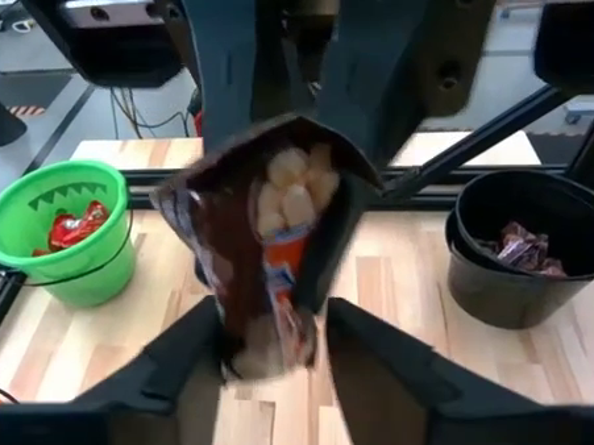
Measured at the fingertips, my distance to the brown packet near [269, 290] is 27 mm.
